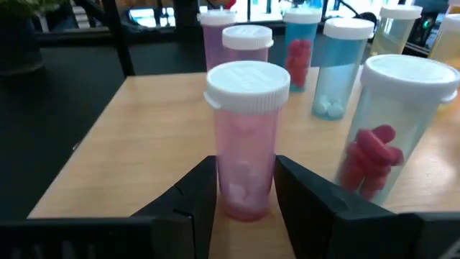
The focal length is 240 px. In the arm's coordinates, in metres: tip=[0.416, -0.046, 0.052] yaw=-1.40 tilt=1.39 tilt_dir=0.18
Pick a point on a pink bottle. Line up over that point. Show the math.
Pink bottle: at (246, 137)
Where the gripper would land: (251, 167)
Gap right in the picture ≈ -0.004 m
Gap up in the picture ≈ -0.021 m, after correcting for the viewing angle (in raw pixels, the point is above the landing spot)
Picture right, in the arm's axes = (cos(yaw), sin(yaw)) = (cos(-1.40), sin(-1.40)) = (0.170, -0.985)
Picture up, in the arm's axes = (-sin(yaw), cos(yaw)) = (0.985, 0.170)
Move = gap right × picture right + gap up × picture up = -0.004 × (0.170, -0.985) + (-0.021) × (0.985, 0.170) = (-0.021, 0.000) m
Target = tip + move = (0.416, -0.046) + (-0.021, 0.000) = (0.395, -0.046) m
Distance to move = √((-0.021)² + 0.000²) = 0.021 m
Already lined up (within 0.02 m)? 0.021 ≥ 0.02, so no
